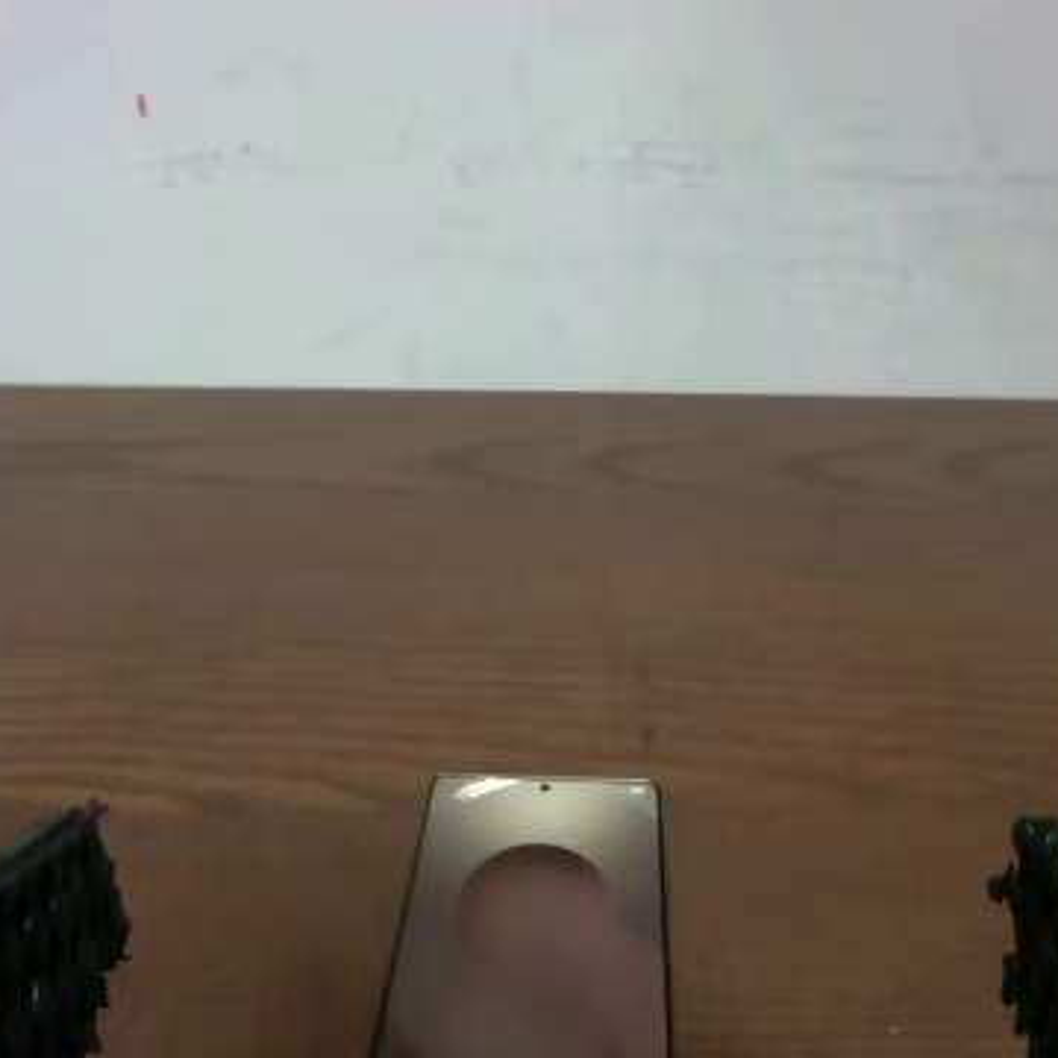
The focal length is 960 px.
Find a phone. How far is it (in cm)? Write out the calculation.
Location: (530, 965)
Opposite edges: (404, 916), (665, 916)
Size in the image = 665 - 404 = 261 px
Actual size ≈ 7.7 cm
Distance from the camera = focal length * actual size / size in the image = 960 * 7.7 / 261 = 28.3 cm
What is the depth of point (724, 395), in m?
0.617
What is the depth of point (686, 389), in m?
0.634
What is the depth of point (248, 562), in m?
0.434
